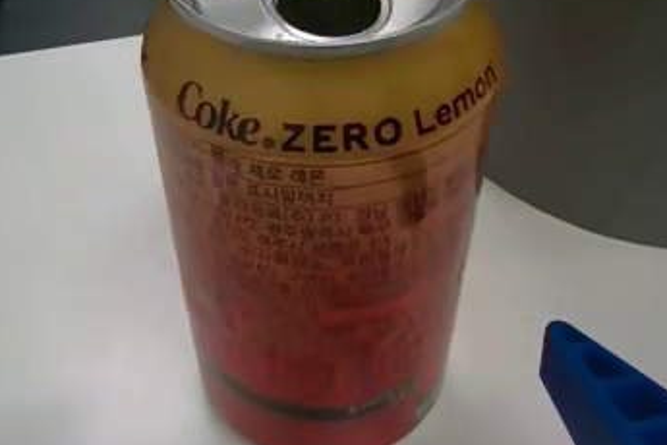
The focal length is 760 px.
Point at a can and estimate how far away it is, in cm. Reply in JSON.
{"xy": [321, 115], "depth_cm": 11.5}
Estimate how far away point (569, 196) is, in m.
0.239
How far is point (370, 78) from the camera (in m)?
0.114
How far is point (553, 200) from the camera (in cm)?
24.5
